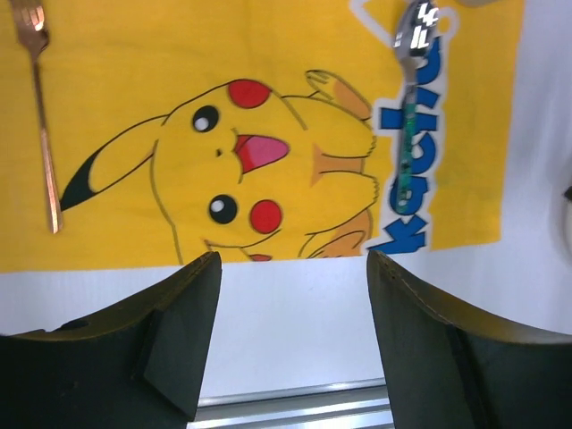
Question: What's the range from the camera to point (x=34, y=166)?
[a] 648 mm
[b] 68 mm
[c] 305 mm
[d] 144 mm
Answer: c

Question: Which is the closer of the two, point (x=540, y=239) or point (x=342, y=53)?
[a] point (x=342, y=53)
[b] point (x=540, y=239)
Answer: a

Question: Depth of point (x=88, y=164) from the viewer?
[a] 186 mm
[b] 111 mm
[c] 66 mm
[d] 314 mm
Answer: d

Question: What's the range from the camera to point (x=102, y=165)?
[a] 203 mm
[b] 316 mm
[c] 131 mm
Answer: b

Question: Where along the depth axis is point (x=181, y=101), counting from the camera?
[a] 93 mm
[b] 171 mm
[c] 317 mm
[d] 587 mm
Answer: c

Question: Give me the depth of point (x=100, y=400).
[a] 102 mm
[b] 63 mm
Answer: b

